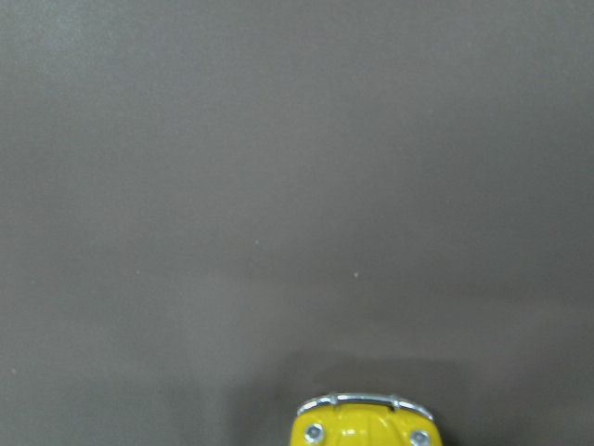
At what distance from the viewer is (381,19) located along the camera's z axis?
144 mm

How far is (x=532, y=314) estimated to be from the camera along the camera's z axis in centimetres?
14.6

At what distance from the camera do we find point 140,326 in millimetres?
155

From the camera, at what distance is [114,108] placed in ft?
0.499

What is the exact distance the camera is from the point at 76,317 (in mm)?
157

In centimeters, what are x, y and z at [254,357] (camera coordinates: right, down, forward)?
(-1.5, 4.7, 15.3)

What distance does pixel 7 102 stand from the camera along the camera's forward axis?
0.154 meters

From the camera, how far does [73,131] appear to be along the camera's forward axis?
0.153 metres

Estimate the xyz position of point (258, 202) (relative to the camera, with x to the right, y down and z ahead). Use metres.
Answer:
(-0.013, -0.008, 0.150)

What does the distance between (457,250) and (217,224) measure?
0.083m

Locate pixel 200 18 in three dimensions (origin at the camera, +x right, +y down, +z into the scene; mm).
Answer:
(-33, -71, 148)

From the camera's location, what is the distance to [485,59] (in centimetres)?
14.3

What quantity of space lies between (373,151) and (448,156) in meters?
0.025

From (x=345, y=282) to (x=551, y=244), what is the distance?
7.0 cm

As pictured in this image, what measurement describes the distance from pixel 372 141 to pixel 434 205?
0.030 metres

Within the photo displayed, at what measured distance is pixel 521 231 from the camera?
145 millimetres

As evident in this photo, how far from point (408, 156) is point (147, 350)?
0.115 m

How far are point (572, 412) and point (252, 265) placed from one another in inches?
4.76
